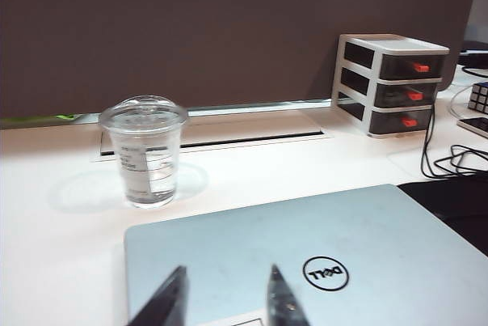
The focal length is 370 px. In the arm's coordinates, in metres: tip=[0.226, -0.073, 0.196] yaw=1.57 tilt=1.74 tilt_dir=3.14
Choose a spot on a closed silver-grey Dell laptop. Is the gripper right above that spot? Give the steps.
Closed silver-grey Dell laptop: pixel (338, 254)
Spot straight below the gripper: below the picture
Gap right in the picture ~ 0.082 m
Gap up in the picture ~ 0.207 m
Picture right, in the arm's axes = (cos(yaw), sin(yaw)) = (cos(1.57), sin(1.57)) = (0.001, 1.000)
Picture up, in the arm's axes = (-sin(yaw), cos(yaw)) = (-1.000, 0.001)
Move = gap right * picture right + gap up * picture up = 0.082 * (0.001, 1.000) + 0.207 * (-1.000, 0.001) = (-0.207, 0.082) m
Goal = tip + move = (0.226, -0.073) + (-0.207, 0.082) = (0.019, 0.009) m
Distance to move = sqrt((-0.207)**2 + 0.082**2) = 0.223 m
Lined up (within 0.02 m)? 0.223 >= 0.02, so no
